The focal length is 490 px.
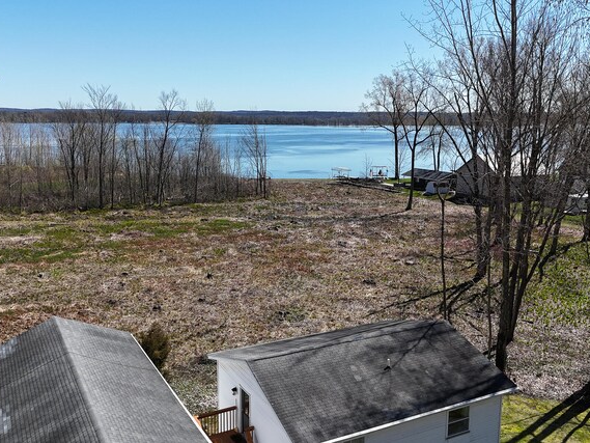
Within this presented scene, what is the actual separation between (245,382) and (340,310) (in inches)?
372

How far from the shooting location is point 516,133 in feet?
41.8

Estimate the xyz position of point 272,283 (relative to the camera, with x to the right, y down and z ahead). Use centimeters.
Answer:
(-101, 275, 2186)

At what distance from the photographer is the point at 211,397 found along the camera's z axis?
12.6 m

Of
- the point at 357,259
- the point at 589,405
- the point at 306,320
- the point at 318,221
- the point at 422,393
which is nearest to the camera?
the point at 422,393

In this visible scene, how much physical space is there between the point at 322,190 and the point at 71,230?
2681 centimetres

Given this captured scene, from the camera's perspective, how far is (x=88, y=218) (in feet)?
116

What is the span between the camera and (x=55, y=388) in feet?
26.8

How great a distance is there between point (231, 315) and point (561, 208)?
11.4 meters

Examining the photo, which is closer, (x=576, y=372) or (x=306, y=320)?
(x=576, y=372)

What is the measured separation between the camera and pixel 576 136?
1322cm

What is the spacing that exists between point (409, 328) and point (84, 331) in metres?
7.21

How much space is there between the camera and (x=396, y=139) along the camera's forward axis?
59796 mm

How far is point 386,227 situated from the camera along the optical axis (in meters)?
32.8

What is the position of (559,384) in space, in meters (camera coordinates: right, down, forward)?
(7.24, 4.46, 13.66)

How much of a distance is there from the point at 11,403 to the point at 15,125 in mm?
58800

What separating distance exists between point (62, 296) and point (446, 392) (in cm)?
1612

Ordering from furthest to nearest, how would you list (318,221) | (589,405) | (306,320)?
1. (318,221)
2. (306,320)
3. (589,405)

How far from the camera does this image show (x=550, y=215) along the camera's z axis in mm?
14660

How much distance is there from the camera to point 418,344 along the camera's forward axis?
10480 millimetres

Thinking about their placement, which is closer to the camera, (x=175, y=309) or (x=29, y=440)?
(x=29, y=440)

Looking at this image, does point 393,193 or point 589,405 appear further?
point 393,193

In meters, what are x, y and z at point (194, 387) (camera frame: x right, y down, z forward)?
(-2.69, 4.43, 13.17)
